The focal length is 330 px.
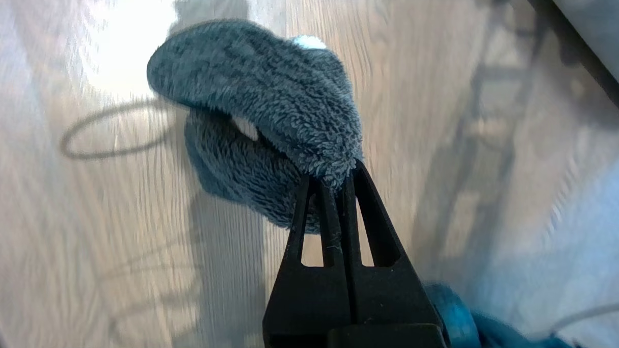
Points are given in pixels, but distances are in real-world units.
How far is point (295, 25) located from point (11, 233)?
15.05 inches

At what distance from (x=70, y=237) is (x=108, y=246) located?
1.59 inches

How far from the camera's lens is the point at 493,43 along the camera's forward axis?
450 mm

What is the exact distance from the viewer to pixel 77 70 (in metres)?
0.32

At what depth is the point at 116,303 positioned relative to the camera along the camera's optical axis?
42.4 cm

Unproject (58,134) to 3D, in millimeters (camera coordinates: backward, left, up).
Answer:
(-334, 255, 40)

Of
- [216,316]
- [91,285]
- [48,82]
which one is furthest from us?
[216,316]

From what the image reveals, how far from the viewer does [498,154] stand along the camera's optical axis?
0.54 m

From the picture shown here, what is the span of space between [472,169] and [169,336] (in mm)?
524

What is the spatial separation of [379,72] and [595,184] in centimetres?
53.4

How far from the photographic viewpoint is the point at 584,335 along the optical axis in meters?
0.84

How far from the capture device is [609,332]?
2.868ft

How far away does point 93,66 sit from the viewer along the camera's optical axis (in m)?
0.32

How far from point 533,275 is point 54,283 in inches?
32.83

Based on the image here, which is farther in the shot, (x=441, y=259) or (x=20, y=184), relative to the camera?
(x=441, y=259)

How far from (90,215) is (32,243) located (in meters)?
0.07

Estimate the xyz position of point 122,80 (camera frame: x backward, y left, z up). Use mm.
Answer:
(-335, 189, 94)

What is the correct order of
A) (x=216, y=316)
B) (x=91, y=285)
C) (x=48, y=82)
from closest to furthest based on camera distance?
(x=48, y=82), (x=91, y=285), (x=216, y=316)

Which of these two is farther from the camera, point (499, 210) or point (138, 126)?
point (499, 210)

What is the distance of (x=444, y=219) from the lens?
0.56m

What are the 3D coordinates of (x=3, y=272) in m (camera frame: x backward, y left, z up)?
(-0.365, 0.343, -0.111)

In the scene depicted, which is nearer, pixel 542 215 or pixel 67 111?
pixel 67 111

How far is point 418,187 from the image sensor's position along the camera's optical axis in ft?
1.68
